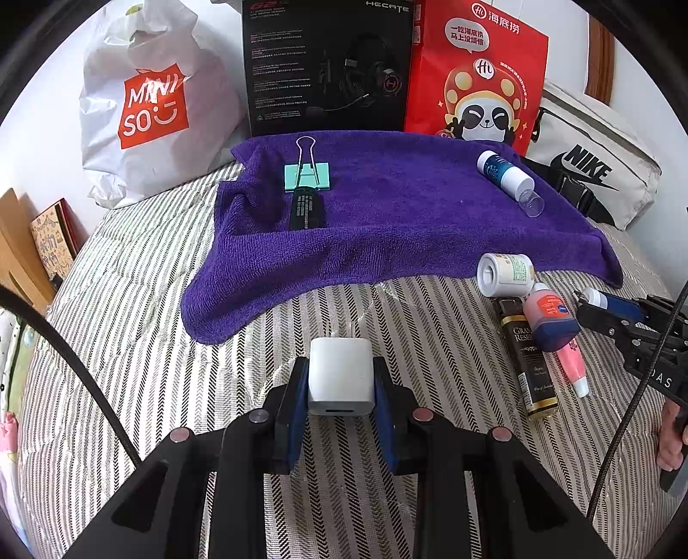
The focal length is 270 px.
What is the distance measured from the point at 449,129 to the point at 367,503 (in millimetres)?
404

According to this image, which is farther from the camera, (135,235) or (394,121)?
(394,121)

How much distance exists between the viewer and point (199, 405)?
11.2cm

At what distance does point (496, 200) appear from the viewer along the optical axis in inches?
9.35

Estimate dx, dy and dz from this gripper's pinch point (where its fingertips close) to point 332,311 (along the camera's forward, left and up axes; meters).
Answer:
(0.019, 0.004, 0.027)

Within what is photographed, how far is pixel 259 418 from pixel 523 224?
0.900 feet

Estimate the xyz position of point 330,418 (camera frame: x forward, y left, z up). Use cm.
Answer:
(11.2, 0.4, -5.5)

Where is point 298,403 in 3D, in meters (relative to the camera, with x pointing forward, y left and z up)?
(0.086, 0.014, -0.037)

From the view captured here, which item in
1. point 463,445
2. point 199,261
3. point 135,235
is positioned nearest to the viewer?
point 463,445

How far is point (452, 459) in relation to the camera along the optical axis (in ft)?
0.186

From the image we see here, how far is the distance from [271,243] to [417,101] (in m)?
0.301

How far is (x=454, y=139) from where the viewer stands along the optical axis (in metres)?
0.277

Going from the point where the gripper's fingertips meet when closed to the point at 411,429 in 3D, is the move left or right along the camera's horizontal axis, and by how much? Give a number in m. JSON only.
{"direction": "right", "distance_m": 0.023}

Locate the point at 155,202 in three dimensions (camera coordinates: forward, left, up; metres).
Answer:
(0.245, 0.222, 0.115)

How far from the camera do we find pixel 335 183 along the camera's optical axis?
23.8 cm

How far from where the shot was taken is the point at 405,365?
0.129m

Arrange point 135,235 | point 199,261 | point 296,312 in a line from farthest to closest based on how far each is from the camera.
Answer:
point 135,235, point 199,261, point 296,312

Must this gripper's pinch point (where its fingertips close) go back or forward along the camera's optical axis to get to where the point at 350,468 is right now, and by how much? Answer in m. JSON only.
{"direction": "back", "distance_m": 0.034}

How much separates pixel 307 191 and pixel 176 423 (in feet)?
0.624

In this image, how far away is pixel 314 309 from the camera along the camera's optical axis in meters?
0.150

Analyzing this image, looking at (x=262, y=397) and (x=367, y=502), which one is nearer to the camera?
(x=367, y=502)

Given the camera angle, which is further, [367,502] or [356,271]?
[356,271]

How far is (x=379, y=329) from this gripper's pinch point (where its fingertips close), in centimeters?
3.1

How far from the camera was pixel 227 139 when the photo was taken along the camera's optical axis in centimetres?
27.0

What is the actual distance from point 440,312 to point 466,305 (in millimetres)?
20

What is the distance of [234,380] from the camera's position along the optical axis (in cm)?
12.2

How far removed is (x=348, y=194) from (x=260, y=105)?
0.604 feet
